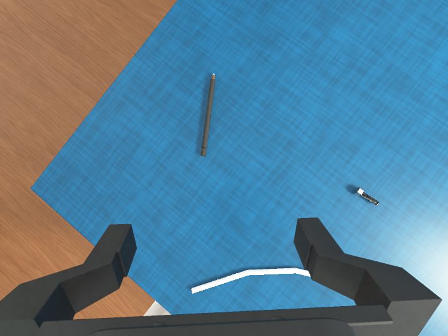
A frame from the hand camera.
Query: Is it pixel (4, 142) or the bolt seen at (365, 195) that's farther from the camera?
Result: Pixel (4, 142).
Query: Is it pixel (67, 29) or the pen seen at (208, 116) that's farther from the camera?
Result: Pixel (67, 29).
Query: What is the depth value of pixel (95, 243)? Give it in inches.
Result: 13.0 in.
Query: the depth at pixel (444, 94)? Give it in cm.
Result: 30.4 cm.
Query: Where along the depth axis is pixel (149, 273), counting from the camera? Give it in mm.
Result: 320 mm.
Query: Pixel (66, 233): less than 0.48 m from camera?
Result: No.
